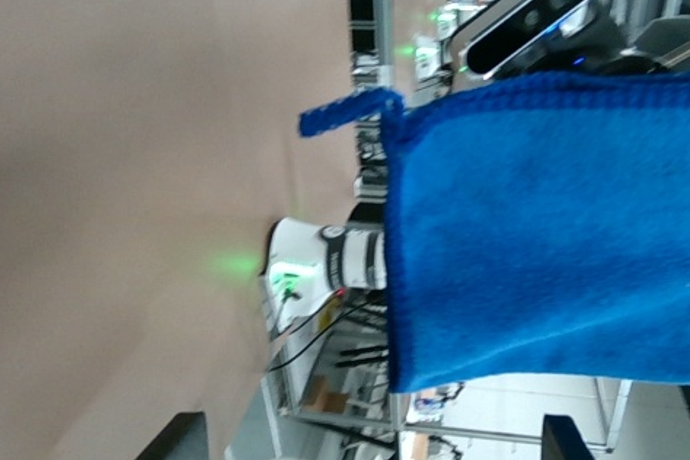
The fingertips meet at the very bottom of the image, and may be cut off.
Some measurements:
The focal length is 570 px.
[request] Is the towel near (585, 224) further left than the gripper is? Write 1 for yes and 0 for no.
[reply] 0
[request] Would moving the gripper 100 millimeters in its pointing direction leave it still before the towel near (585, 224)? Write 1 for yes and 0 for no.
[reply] 0
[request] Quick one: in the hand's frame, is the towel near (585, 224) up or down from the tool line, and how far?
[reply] 61 millimeters up
